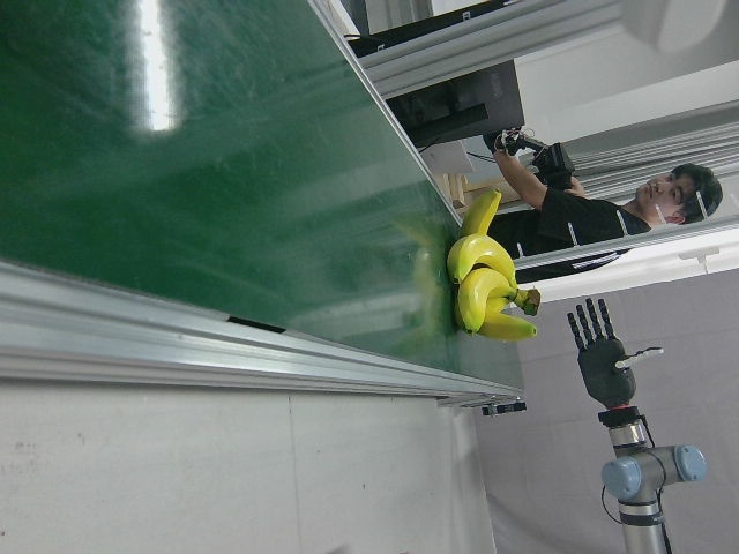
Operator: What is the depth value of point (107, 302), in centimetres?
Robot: approximately 16 centimetres
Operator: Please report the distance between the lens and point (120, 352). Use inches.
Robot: approximately 6 inches
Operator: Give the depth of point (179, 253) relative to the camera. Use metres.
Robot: approximately 0.19 metres
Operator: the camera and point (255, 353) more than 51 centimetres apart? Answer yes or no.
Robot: no
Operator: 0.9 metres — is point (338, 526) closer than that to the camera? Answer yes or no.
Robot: yes
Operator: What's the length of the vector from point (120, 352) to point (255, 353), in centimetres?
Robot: approximately 8 centimetres
